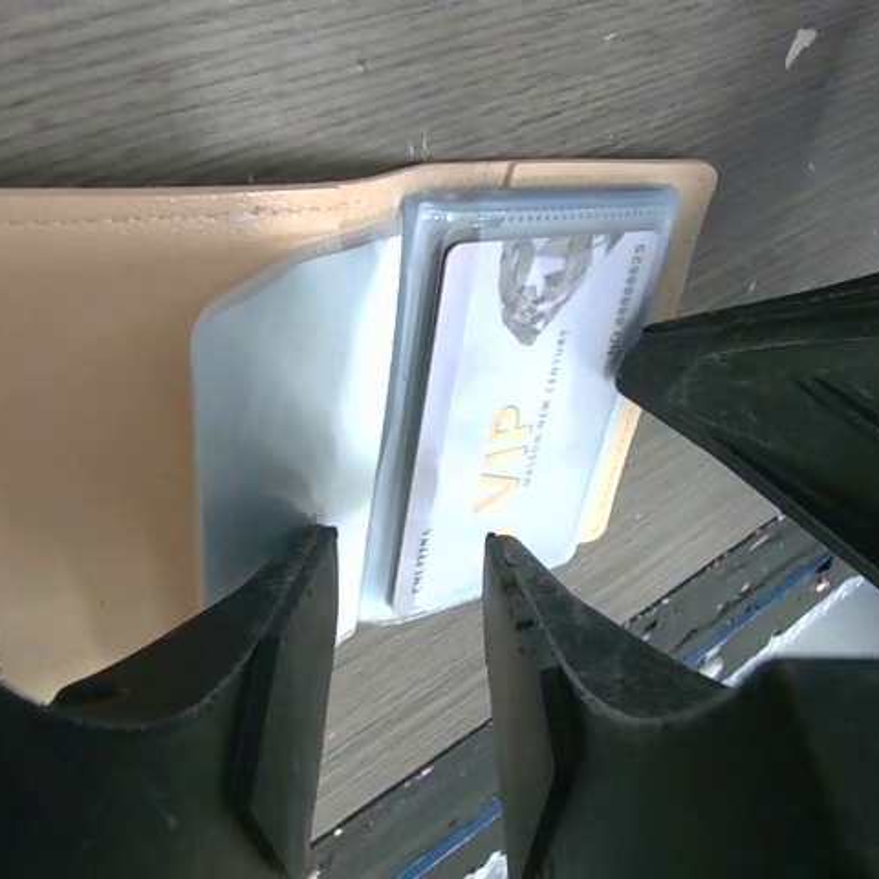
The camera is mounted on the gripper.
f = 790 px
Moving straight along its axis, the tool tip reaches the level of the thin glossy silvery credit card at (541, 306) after 3.9 cm.
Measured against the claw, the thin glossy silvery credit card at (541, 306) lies right.
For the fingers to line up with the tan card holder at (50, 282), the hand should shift 4.7 cm left.
